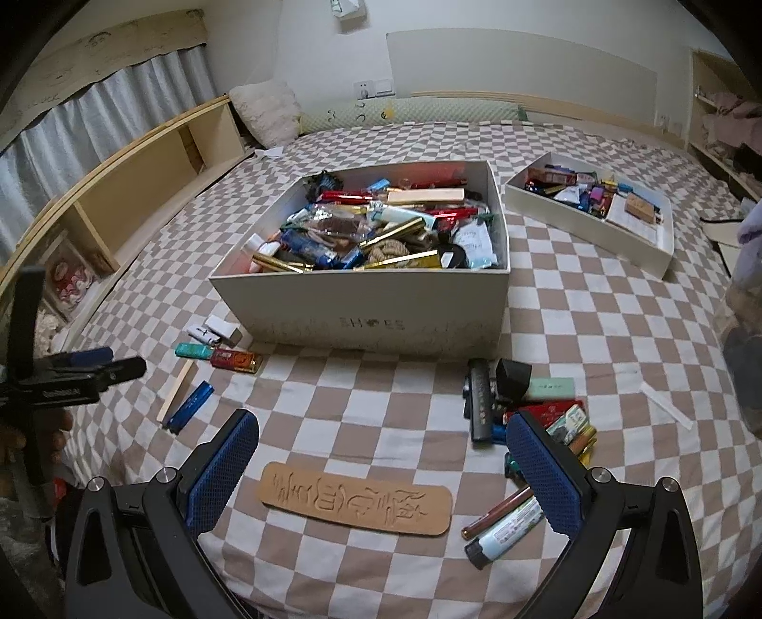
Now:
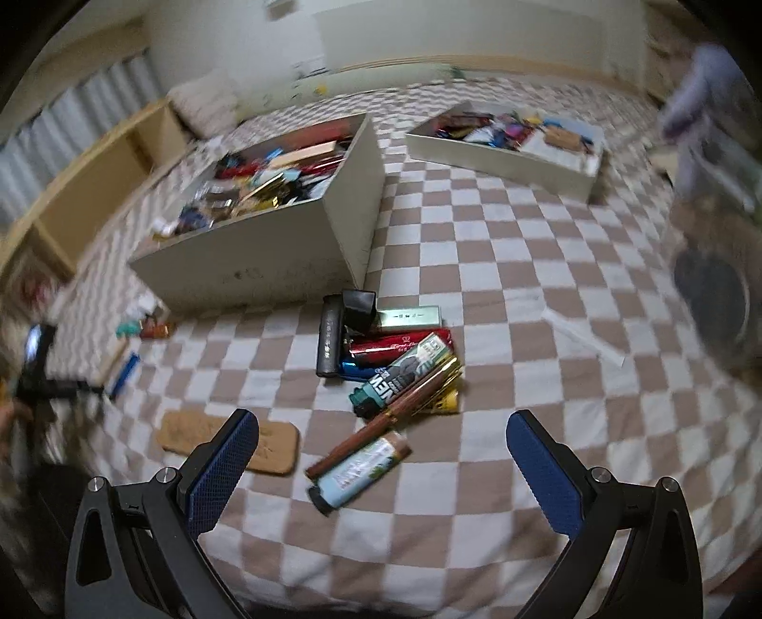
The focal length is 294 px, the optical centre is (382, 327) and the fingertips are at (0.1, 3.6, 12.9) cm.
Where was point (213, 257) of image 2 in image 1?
[347, 299]
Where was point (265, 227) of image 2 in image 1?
[430, 284]
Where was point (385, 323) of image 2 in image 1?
[533, 392]
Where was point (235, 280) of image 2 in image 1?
[364, 326]
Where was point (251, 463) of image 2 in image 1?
[396, 526]
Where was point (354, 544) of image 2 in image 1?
[506, 588]
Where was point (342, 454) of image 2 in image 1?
[502, 514]
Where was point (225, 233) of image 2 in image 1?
[375, 279]
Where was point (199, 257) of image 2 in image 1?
[329, 295]
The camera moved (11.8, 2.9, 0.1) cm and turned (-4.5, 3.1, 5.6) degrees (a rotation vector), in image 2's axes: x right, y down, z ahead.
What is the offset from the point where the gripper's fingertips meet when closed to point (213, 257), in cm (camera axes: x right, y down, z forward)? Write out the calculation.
In image 1: (347, 299)
Lens distortion: too large to triangulate
Estimated depth ~ 24.2 cm
Right of the camera ~ -16.3 cm
Down from the camera ~ -6.7 cm
From the fingertips = (right, down, depth) - fingertips = (-16.3, -6.7, 24.2) - (0.1, 3.6, 12.9) = (-16.4, -10.3, 11.3) cm
Would the fingertips close on that exact spot? no
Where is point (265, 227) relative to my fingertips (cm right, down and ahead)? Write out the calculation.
In image 1: (430, 284)
Lens distortion: too large to triangulate
Estimated depth ~ 21.0 cm
Right of the camera ~ -9.3 cm
Down from the camera ~ -7.9 cm
From the fingertips = (right, down, depth) - fingertips = (-9.3, -7.9, 21.0) - (0.1, 3.6, 12.9) = (-9.4, -11.5, 8.1) cm
Would the fingertips close on that exact spot? no
